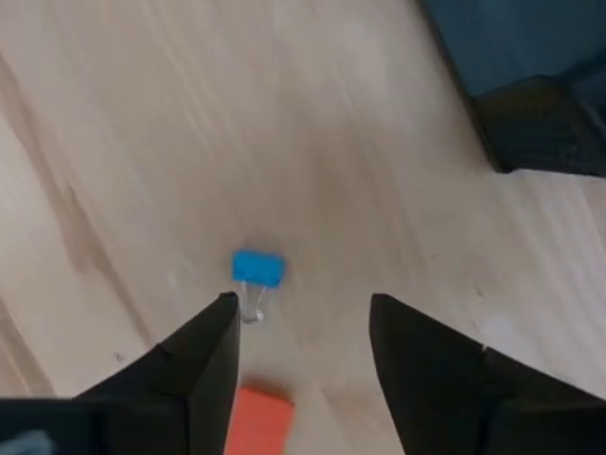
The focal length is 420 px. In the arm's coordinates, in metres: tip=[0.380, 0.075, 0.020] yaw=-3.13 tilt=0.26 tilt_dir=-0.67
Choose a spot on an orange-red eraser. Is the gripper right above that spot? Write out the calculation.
Orange-red eraser: at (263, 412)
Where the gripper would land: (312, 281)
Offset right in the image ≈ -0.014 m
Offset up in the image ≈ -0.043 m
Image right, in the arm's axes = (cos(yaw), sin(yaw)) = (cos(-3.13), sin(-3.13)) = (-1.000, -0.012)
Image up, in the arm's axes = (-sin(yaw), cos(yaw)) = (0.012, -1.000)
Move = offset right · image right + offset up · image up = -0.014 · (-1.000, -0.012) + (-0.043) · (0.012, -1.000) = (0.013, 0.043) m
New position = tip + move = (0.380, 0.075) + (0.013, 0.043) = (0.393, 0.118) m
Distance to move = √(0.013² + 0.043²) = 0.045 m
Lined up (within 0.02 m)? 0.045 ≥ 0.02, so no
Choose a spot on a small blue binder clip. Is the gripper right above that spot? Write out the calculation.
Small blue binder clip: at (256, 266)
Where the gripper would land: (312, 281)
Offset right in the image ≈ -0.018 m
Offset up in the image ≈ 0.004 m
Image right, in the arm's axes = (cos(yaw), sin(yaw)) = (cos(-3.13), sin(-3.13)) = (-1.000, -0.012)
Image up, in the arm's axes = (-sin(yaw), cos(yaw)) = (0.012, -1.000)
Move = offset right · image right + offset up · image up = -0.018 · (-1.000, -0.012) + 0.004 · (0.012, -1.000) = (0.018, -0.004) m
New position = tip + move = (0.380, 0.075) + (0.018, -0.004) = (0.398, 0.071) m
Distance to move = √(0.018² + (-0.004)²) = 0.018 m
Lined up (within 0.02 m)? 0.018 < 0.02, so yes
